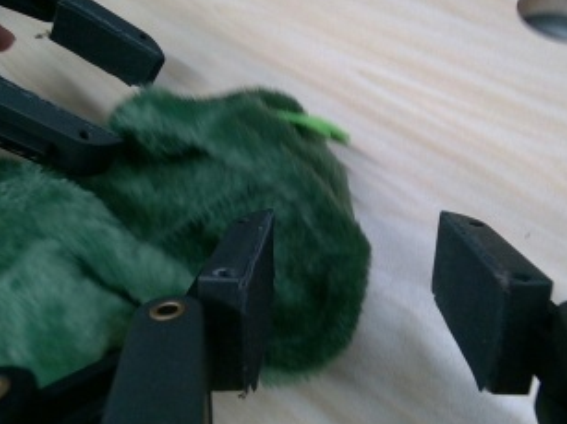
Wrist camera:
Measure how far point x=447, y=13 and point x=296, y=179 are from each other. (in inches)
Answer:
The distance separating point x=447, y=13 and point x=296, y=179 is roughly 6.6 inches.
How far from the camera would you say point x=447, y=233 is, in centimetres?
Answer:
Measured from the camera, point x=447, y=233 is 9.1 centimetres away.
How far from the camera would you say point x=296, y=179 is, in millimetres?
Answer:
Point x=296, y=179 appears at a camera distance of 92 millimetres.
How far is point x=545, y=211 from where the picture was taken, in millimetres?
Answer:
Point x=545, y=211 has a depth from the camera of 140 millimetres.
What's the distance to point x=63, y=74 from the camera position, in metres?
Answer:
Measured from the camera, point x=63, y=74 is 0.224 metres away.
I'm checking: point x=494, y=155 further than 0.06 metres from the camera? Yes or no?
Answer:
yes
